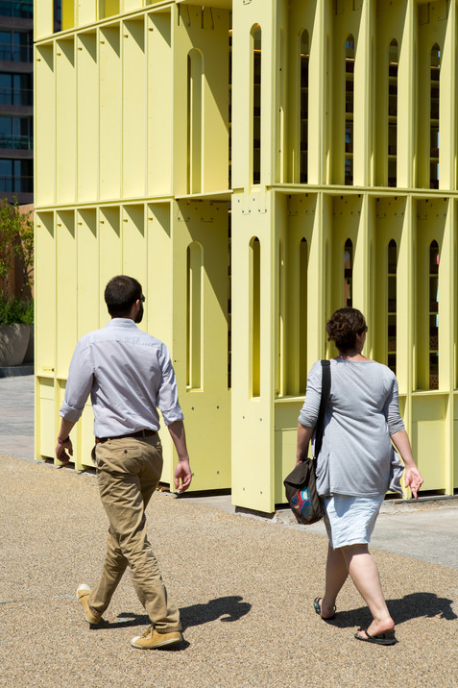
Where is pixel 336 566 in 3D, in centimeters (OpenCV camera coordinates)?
(59, 121, 1202)

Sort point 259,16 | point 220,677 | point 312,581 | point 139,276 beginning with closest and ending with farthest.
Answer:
1. point 220,677
2. point 312,581
3. point 259,16
4. point 139,276

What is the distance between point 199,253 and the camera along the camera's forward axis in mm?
21047

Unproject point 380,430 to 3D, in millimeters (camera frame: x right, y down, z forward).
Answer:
(801, 459, 11641)

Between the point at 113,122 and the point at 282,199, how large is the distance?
4.22 meters

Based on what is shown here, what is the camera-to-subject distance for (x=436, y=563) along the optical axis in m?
15.1

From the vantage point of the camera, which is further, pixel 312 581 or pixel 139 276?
pixel 139 276

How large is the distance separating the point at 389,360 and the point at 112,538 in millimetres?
9958

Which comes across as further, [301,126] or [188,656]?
[301,126]

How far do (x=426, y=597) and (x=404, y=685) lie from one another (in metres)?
3.12

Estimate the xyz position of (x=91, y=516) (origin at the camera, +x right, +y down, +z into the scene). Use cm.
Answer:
(-116, 146, 1869)

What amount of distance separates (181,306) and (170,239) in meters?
0.63

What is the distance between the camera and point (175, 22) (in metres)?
20.3

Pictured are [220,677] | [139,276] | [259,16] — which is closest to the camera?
[220,677]

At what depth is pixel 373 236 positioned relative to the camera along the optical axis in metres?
19.5

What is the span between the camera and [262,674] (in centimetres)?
1056

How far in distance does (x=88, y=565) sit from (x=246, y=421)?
13.5ft

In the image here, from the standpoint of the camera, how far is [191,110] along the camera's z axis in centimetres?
2069

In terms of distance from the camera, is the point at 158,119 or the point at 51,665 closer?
the point at 51,665

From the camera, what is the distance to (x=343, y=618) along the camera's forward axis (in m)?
12.5

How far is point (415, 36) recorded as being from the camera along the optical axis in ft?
63.6

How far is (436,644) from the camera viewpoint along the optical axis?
37.7ft

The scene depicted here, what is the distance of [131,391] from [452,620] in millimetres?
2354
